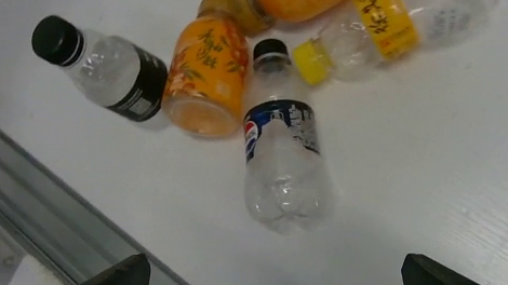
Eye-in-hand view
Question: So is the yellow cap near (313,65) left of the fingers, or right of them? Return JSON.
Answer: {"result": "right"}

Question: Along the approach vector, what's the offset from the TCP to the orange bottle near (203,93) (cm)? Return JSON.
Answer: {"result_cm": 18.8}

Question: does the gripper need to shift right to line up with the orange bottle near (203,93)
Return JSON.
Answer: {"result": false}

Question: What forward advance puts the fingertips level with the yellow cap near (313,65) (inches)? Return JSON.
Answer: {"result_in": 8.6}

